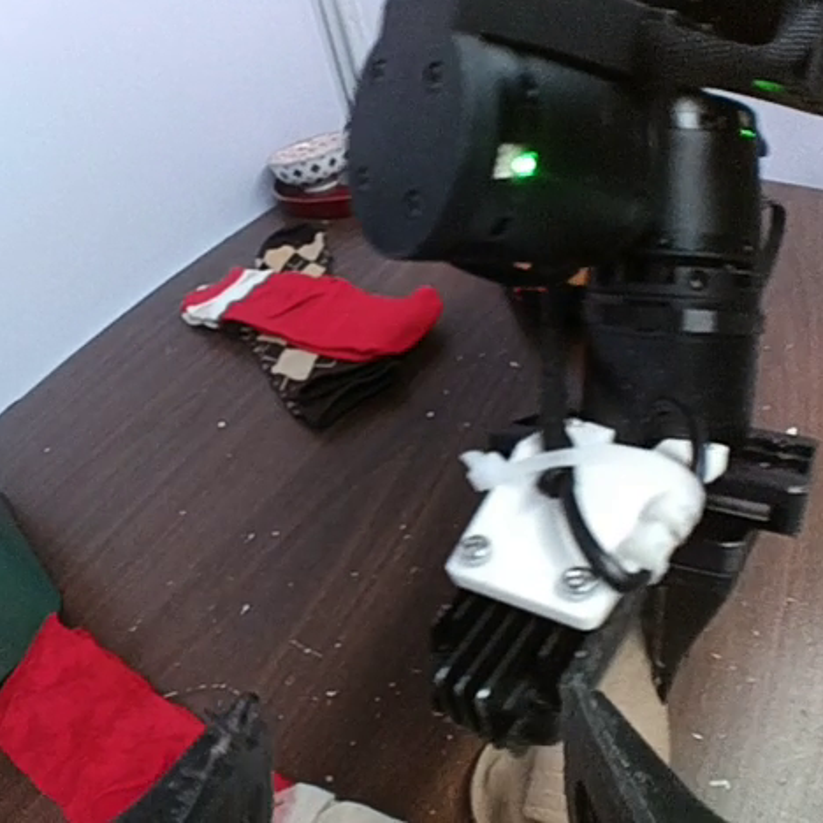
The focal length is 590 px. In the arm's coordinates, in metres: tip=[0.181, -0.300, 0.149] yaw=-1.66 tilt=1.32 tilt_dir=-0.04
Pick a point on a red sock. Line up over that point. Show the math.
Red sock: at (333, 320)
Going straight down, the gripper lands: below the picture
Error right in the picture ~ -0.090 m
Error up in the picture ~ 0.350 m
Picture right, in the arm's axes = (cos(yaw), sin(yaw)) = (cos(-1.66), sin(-1.66)) = (-0.089, -0.996)
Picture up, in the arm's axes = (-sin(yaw), cos(yaw)) = (0.996, -0.089)
Move = error right * picture right + error up * picture up = -0.090 * (-0.089, -0.996) + 0.350 * (0.996, -0.089) = (0.357, 0.058) m
Goal = tip + move = (0.181, -0.300) + (0.357, 0.058) = (0.538, -0.242) m
Distance to move = sqrt(0.357**2 + 0.058**2) = 0.362 m
Already lined up (within 0.02 m)? 0.362 >= 0.02, so no
